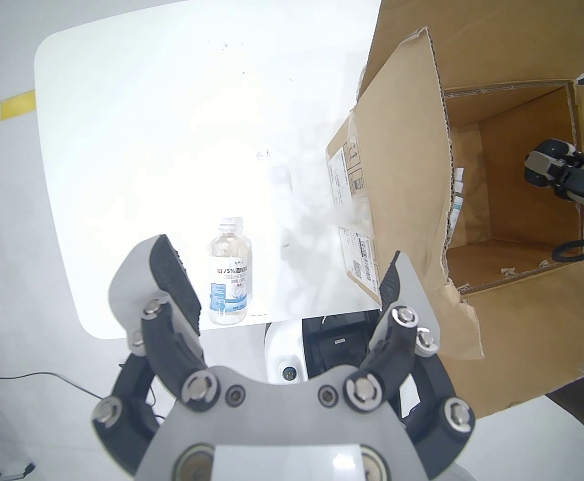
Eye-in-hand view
(1) From the viewpoint of this shot, is the spot at [335, 186] under 20 inches away?
Solution: Yep.
(2) Depth reading at the spot at [186, 250] (inches)?
Solution: About 15.8 inches.
(3) Along the viewing direction, how far away is the spot at [315, 284] (inches)?
Solution: About 16.6 inches.
(4) Please tell me the depth of the spot at [485, 222] as seen from the camera. Report lengths in inches.
Solution: About 15.7 inches.
(5) How far do you reckon the spot at [186, 250] is from the spot at [267, 347] (inches)?
Solution: About 20.0 inches.
(6) Check: the spot at [267, 347] nearer than 60 inches to camera?
Solution: Yep.
(7) Estimate the distance from the camera to the spot at [349, 26]. Report lengths in inches.
Solution: About 14.1 inches.
(8) What distance is the spot at [113, 94] from the camera at (inches)?
Solution: About 14.1 inches.
